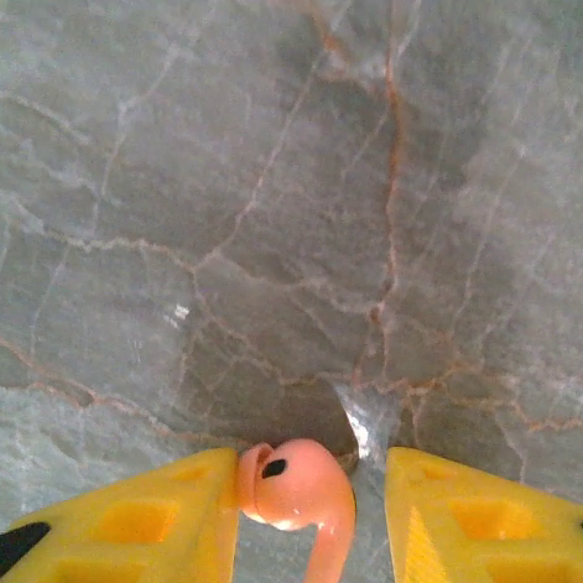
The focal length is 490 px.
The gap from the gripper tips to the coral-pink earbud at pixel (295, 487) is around 0.01 m.
